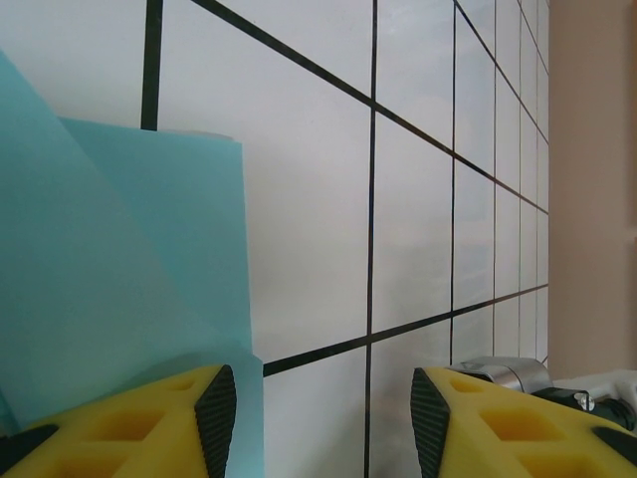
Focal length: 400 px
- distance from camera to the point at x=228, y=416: 0.09 meters
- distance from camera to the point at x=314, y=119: 0.14 meters
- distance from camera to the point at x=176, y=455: 0.06 meters
